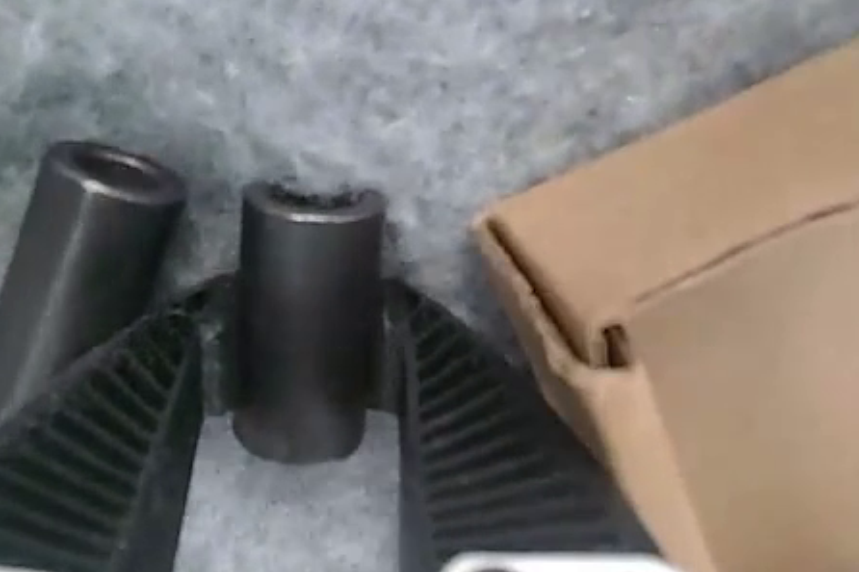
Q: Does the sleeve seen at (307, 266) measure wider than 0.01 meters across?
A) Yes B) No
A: A
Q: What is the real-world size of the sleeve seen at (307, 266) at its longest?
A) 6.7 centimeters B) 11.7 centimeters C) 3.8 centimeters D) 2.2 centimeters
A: C
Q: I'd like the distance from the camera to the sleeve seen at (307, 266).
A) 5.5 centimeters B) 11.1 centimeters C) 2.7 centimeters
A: B
